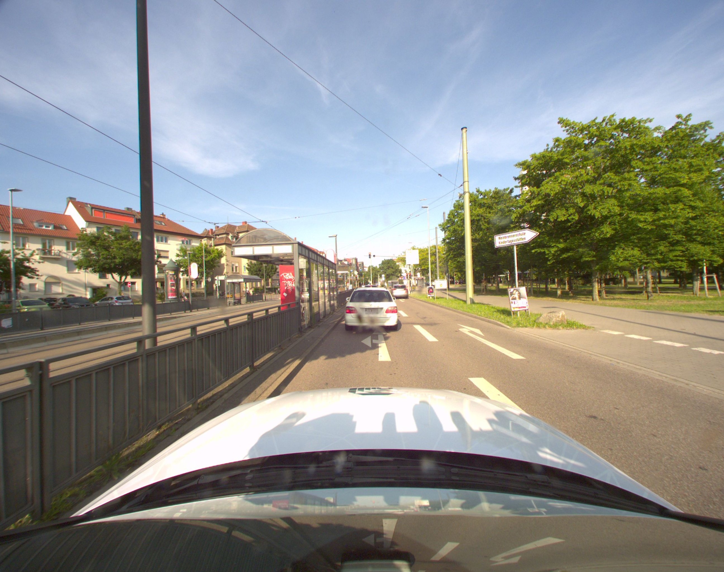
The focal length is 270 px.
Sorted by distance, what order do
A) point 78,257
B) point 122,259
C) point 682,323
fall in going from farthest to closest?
point 78,257, point 122,259, point 682,323

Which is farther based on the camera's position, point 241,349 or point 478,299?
point 478,299

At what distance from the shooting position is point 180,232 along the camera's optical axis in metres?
53.6

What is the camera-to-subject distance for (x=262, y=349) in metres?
4.96

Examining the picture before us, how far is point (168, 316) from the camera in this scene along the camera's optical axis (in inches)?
699

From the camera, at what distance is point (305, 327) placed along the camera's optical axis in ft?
27.8

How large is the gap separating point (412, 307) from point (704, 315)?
12.1 meters

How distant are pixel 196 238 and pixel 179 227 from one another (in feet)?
11.6

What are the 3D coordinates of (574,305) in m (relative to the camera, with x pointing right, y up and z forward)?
(9.90, -1.02, 12.94)

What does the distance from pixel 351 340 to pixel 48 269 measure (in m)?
53.7

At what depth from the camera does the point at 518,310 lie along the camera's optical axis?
12.0 metres

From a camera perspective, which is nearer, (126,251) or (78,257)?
(126,251)

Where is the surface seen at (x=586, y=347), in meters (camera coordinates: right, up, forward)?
(5.08, -1.43, 6.26)

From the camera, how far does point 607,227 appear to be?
43.4 ft

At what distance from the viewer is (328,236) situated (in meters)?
17.5

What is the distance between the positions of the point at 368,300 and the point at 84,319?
14.5m

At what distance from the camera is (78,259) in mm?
40729

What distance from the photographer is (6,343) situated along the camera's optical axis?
8181mm

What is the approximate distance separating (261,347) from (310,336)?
109 inches

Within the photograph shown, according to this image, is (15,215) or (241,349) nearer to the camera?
(241,349)

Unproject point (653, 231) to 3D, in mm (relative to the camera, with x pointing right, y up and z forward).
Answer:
(13107, 2369, 12380)

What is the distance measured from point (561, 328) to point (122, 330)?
1707cm

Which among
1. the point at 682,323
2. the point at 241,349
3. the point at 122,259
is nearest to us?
the point at 241,349
